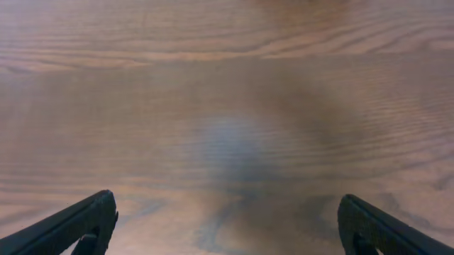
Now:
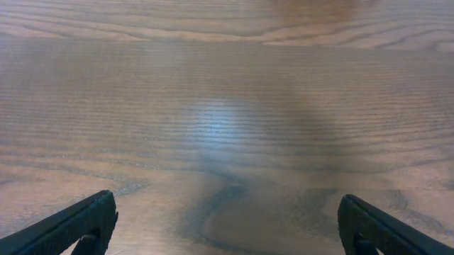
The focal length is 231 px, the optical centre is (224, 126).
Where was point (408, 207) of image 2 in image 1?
[400, 208]
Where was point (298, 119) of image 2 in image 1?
[295, 131]
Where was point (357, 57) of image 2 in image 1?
[350, 64]
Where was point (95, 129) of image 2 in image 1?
[114, 155]
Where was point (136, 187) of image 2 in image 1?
[155, 206]
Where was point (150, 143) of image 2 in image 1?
[164, 165]
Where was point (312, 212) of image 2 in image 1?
[312, 218]
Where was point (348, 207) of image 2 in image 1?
on the gripper
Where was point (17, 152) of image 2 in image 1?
[50, 182]
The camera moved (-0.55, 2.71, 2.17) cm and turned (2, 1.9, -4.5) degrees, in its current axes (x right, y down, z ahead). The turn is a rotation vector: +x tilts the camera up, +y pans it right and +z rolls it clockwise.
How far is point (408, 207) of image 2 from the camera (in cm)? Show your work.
In image 1: (400, 208)
Lens distortion: small
With the camera's turn undone = (400, 208) rotated by (-2, -1.9, 4.5) degrees = (383, 228)
Parallax in x = 383 − 408 = -25 px
Pixels from centre = 383 − 224 = 159 px
Depth = (focal length × move right − pixels from centre × move ahead) ÷ parallax = (231 × (-0.55) − 159 × 2.17) ÷ (-25) = (-127.05 − 345.03) ÷ (-25) = -472.08 ÷ (-25) = 18.9 cm
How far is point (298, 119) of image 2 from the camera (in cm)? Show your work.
In image 1: (295, 131)
Lens distortion: small
With the camera's turn undone = (295, 131) rotated by (-2, -1.9, 4.5) degrees = (286, 144)
Parallax in y = 144 − 119 = 25 px
Pixels from centre = 144 − 126 = 18 px
Depth = (focal length × move down − pixels from centre × move ahead) ÷ parallax = (231 × 2.71 − 18 × 2.17) ÷ 25 = (626.01 − 39.06) ÷ 25 = 586.95 ÷ 25 = 23.5 cm
